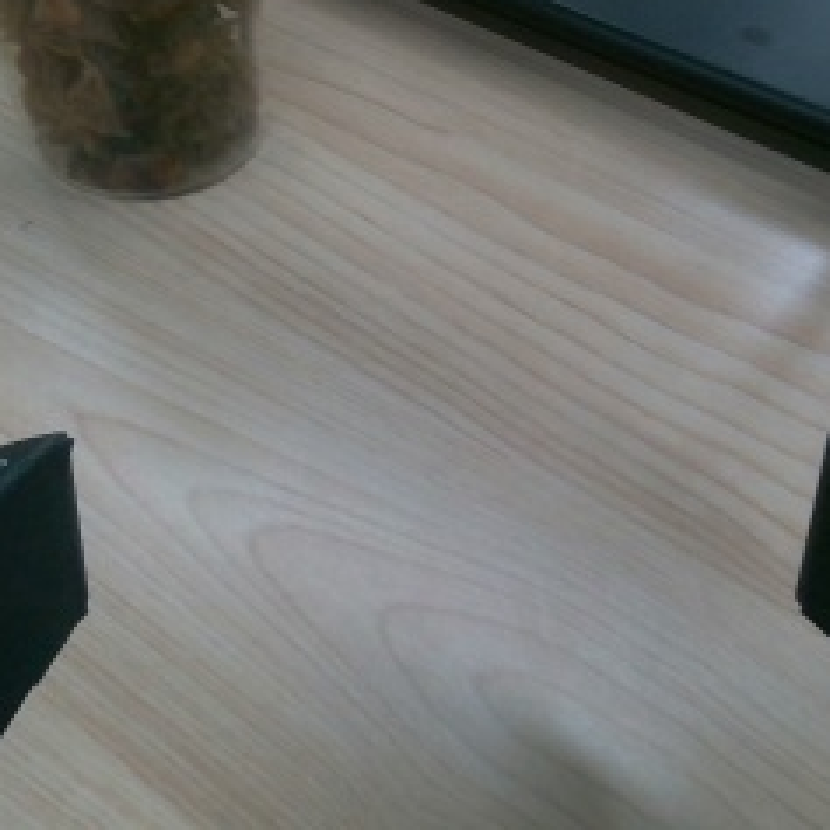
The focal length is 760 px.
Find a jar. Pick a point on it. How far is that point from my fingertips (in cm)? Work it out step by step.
Where the fingertips would meet: pixel (437, 453), depth ≈ 11.2 cm
Jar: pixel (127, 61), depth ≈ 16.4 cm
Forward = object depth - fingertip depth = 16.4 - 11.2 = 5.2 cm
Right of the fingertips ≈ -6.3 cm
Down from the fingertips ≈ -8.2 cm
Straight-line distance = √(forward² + right² + down²) = √(5.2² + (-6.3)² + (-8.2)²) = 11.6 cm
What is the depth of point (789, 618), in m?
0.150
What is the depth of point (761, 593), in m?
0.153
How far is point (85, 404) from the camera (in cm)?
16.3
